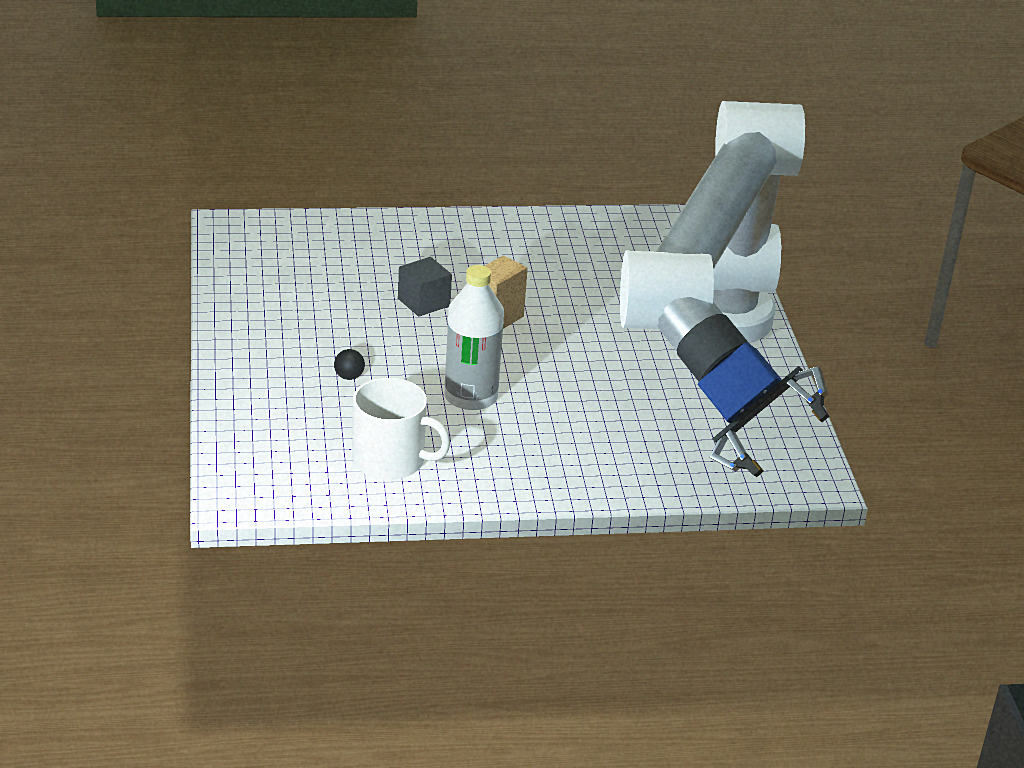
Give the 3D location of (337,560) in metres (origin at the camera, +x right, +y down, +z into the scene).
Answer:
(-0.308, 0.311, 3.583)

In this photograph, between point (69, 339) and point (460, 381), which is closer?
point (460, 381)

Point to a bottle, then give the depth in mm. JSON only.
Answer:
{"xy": [474, 343], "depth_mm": 2516}

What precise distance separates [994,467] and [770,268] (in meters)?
1.42

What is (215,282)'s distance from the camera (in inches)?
109.39

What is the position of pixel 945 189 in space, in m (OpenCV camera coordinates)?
(1.026, -0.460, 4.807)

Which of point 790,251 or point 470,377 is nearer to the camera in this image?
point 470,377

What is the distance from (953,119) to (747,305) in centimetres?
256.4

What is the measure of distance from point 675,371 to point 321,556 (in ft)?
3.66

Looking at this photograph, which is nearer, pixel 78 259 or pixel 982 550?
pixel 982 550

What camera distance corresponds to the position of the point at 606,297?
2.81 metres

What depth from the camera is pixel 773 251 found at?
8.784 feet

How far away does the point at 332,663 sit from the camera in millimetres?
3371

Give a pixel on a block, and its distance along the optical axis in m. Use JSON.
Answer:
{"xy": [424, 286], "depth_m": 2.718}

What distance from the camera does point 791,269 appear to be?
447.1 centimetres

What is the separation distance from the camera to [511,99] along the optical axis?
5040 millimetres

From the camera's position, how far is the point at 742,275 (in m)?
2.68

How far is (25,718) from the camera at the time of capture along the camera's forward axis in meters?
3.23

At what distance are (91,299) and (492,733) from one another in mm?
1460
